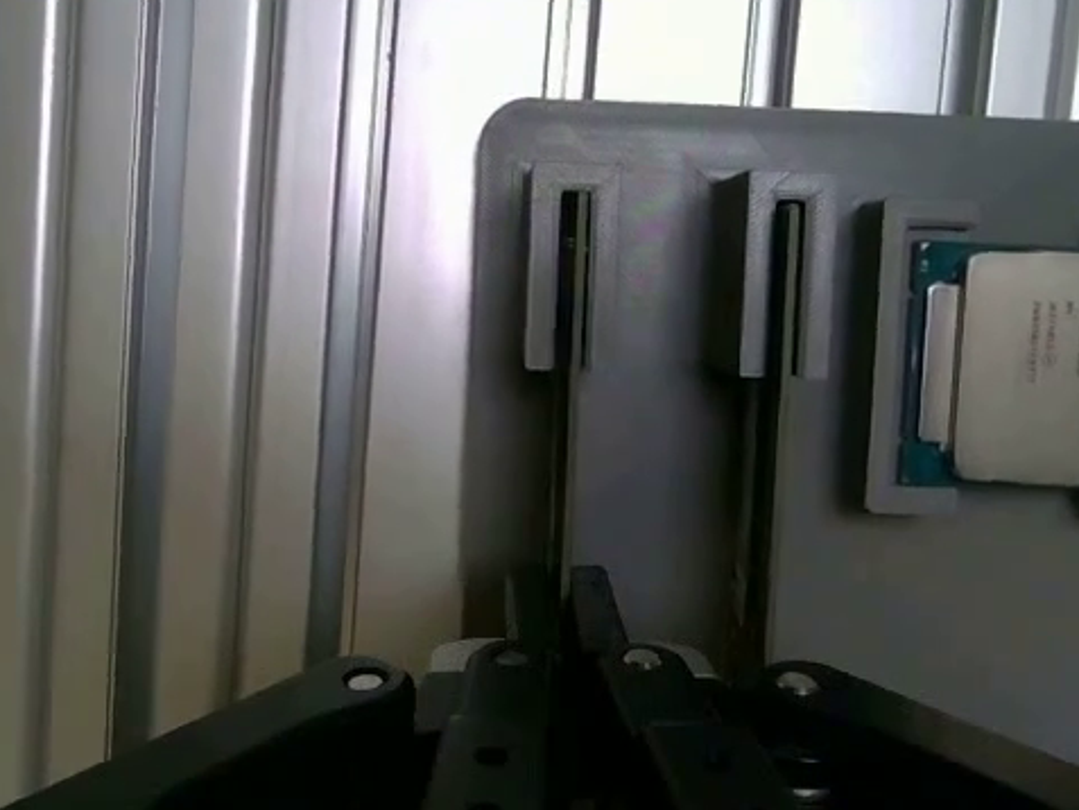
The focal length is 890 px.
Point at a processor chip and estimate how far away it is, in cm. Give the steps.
Position in the image: (1052, 356)
Edges: (1045, 485), (1053, 252)
Size in pixels = sqrt((1053 - 1045)^2 + (485 - 252)^2) = 233 px
Actual size: about 4.2 cm
Distance from the camera = focal length * actual size / size in pixels = 890 * 4.2 / 233 = 16.0 cm
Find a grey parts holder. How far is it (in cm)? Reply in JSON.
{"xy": [709, 451], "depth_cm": 17.1}
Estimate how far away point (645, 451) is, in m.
0.170
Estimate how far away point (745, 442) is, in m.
0.169
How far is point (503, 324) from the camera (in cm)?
17.2
